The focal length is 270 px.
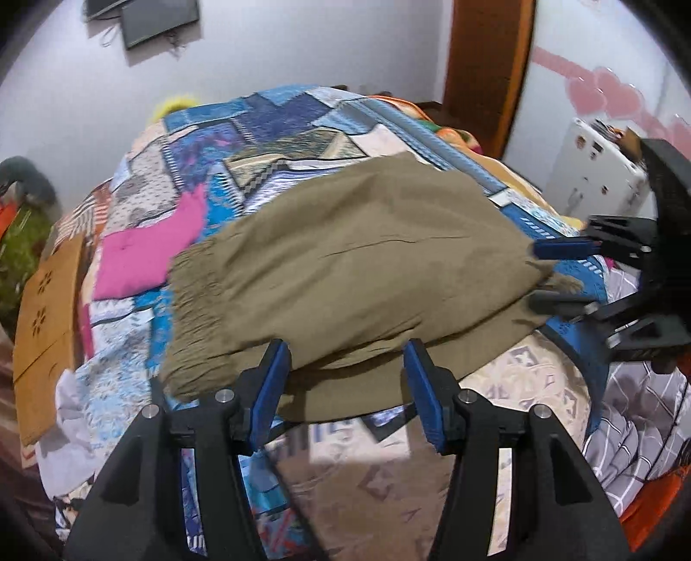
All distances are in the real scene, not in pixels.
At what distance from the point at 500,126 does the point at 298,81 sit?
1223 millimetres

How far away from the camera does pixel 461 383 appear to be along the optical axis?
0.14 m

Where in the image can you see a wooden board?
(48, 311)

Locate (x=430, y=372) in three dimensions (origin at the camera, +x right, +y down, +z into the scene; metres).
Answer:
(0.031, 0.035, 0.090)

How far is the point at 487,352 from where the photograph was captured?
14.8 centimetres

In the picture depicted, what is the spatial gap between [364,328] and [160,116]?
1567 mm

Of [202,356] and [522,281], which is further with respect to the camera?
[522,281]

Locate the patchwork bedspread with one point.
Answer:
[277, 134]

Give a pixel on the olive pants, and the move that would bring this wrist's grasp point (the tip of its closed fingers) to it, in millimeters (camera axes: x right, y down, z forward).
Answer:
(354, 259), offset (5, -47, 45)

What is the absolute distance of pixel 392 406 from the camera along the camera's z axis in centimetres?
13.6

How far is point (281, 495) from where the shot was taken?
0.11 metres

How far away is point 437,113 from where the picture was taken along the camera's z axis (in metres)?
1.97

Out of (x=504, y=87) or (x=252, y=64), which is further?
(x=504, y=87)

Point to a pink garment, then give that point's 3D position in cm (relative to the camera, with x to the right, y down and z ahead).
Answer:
(143, 259), at (-33.2, -2.9, 33.7)

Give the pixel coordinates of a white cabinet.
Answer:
(596, 173)

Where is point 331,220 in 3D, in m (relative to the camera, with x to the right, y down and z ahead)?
(-0.012, -0.046, 0.211)

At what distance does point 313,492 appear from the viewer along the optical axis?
4.37 inches

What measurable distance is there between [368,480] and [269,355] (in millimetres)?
88

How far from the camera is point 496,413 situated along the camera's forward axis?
6.4 centimetres

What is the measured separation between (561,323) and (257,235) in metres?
0.26

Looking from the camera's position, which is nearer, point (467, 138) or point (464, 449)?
point (464, 449)

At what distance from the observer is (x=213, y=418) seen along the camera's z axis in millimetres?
62
